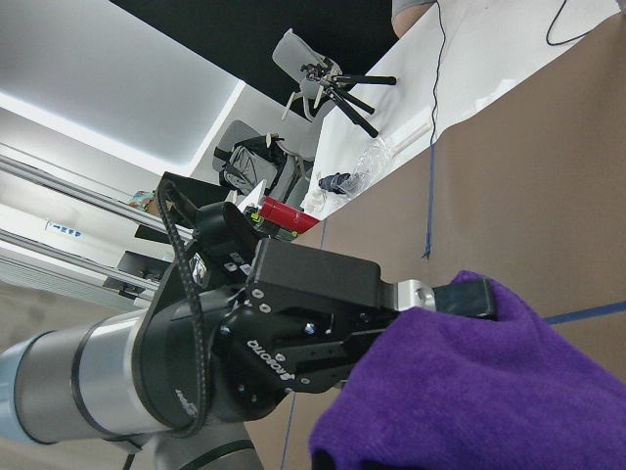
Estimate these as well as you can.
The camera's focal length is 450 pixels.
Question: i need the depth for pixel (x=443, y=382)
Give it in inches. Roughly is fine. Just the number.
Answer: 6

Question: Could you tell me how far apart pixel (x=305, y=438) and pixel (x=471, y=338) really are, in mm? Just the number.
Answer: 821

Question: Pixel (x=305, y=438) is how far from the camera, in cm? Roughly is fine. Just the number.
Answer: 89

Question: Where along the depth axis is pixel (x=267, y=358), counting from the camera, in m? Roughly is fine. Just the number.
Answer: 0.22

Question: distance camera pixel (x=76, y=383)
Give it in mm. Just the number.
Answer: 247

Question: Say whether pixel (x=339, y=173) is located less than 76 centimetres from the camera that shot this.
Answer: no

